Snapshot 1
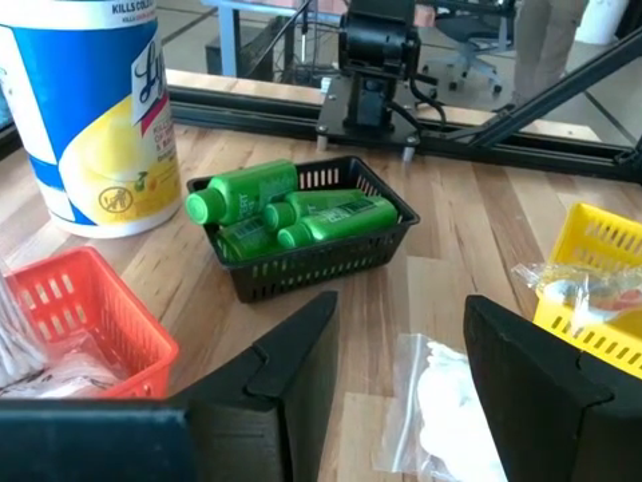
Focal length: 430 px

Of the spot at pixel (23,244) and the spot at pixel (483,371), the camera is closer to the spot at pixel (483,371).
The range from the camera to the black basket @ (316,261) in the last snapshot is 32.1 centimetres.
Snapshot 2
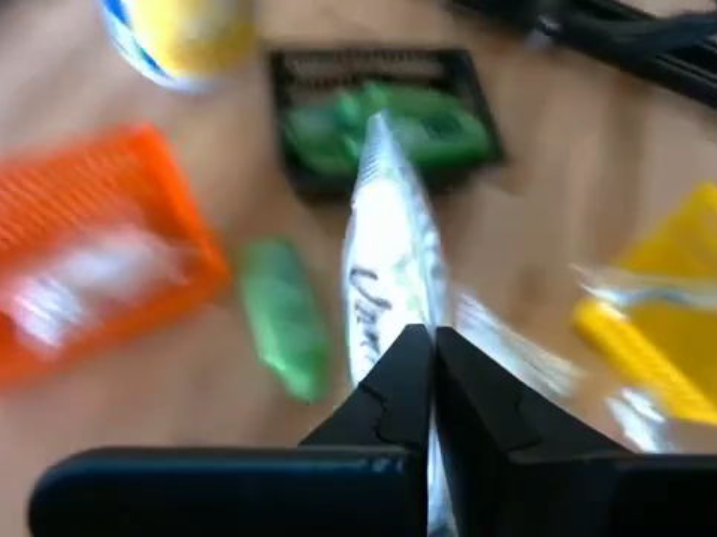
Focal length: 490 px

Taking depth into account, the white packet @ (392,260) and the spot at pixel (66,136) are 30.6 centimetres apart.
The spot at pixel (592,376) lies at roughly 32.1 centimetres from the camera.
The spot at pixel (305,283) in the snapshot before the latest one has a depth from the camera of 33.7 centimetres.
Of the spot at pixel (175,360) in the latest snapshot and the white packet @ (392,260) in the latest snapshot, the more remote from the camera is the spot at pixel (175,360) in the latest snapshot.
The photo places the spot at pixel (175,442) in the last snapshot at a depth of 27.0 centimetres.
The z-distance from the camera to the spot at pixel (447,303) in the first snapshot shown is 33.9 centimetres.
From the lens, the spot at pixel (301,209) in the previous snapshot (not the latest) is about 33.7 centimetres away.
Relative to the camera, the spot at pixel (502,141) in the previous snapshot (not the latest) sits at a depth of 54.3 centimetres.
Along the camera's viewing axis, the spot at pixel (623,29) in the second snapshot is 44.9 centimetres out.
